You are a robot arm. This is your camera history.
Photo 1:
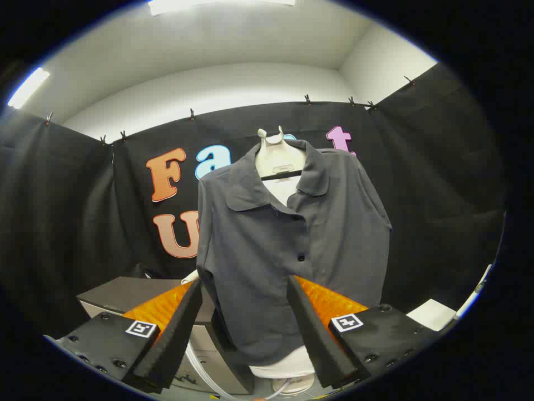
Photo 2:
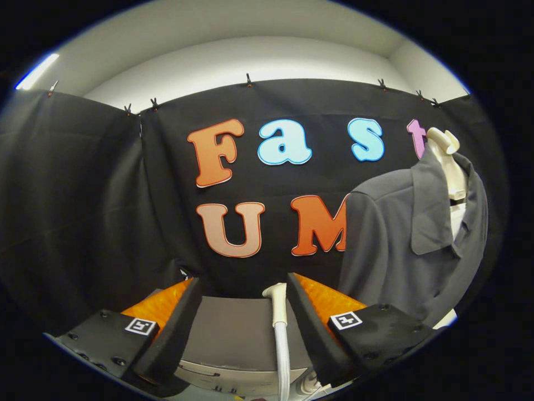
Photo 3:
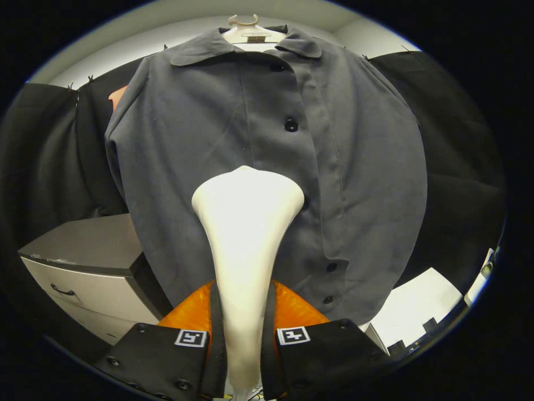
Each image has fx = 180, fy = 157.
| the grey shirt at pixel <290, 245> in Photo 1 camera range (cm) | 38 |
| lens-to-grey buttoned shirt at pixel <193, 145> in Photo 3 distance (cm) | 18 |
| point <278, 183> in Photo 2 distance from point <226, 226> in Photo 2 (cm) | 37 |
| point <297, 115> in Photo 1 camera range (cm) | 112 |
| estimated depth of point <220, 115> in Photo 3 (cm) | 18 |
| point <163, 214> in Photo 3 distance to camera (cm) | 19 |
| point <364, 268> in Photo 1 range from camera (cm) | 36 |
